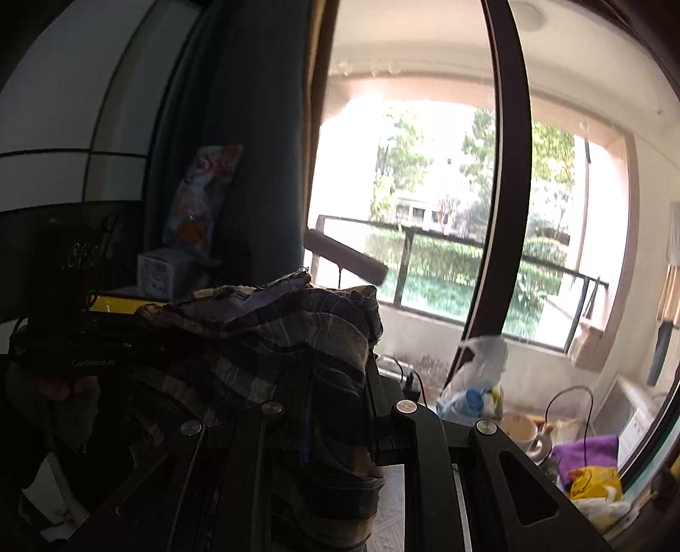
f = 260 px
Of the mug near (519, 429) and the pants near (276, 331), which has the smaller depth?
Answer: When the mug near (519, 429) and the pants near (276, 331) are compared by distance to the camera, the closer is the pants.
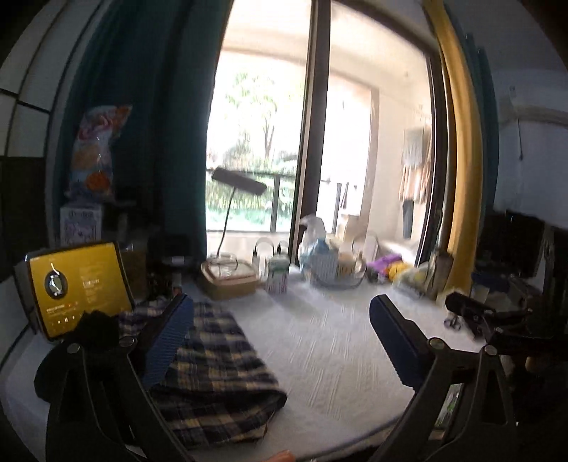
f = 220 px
Of the white tabletop near (327, 348) and the spot at pixel (121, 318), which has the smaller depth?
Answer: When the white tabletop near (327, 348) and the spot at pixel (121, 318) are compared by distance to the camera, the closer is the spot at pixel (121, 318).
